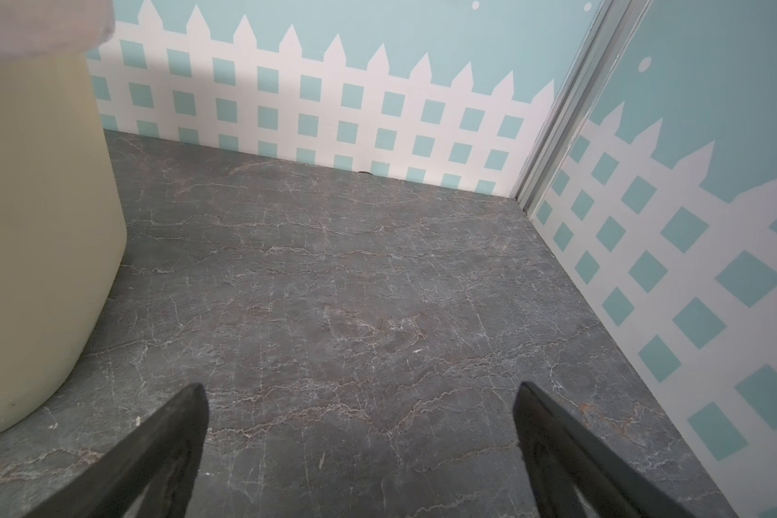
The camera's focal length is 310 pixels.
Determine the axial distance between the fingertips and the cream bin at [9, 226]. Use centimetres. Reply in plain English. Around 5.9 cm to go.
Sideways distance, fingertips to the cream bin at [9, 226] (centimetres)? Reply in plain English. It comes to 15.6 cm to the left.
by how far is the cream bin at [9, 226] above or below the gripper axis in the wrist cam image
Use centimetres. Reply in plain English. Offset is 2.8 cm up.
